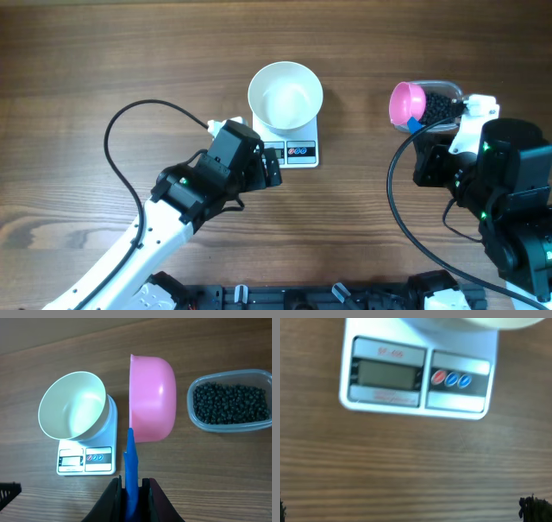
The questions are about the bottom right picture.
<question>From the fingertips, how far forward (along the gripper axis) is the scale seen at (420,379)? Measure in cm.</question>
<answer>16.1 cm.</answer>
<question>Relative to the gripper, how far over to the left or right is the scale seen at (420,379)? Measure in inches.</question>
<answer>Right 0.5 in.</answer>
